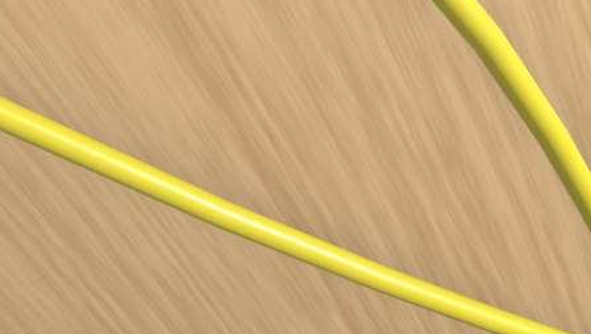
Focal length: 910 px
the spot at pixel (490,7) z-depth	156 millimetres
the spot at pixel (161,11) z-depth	147 millimetres
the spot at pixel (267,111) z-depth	162 millimetres
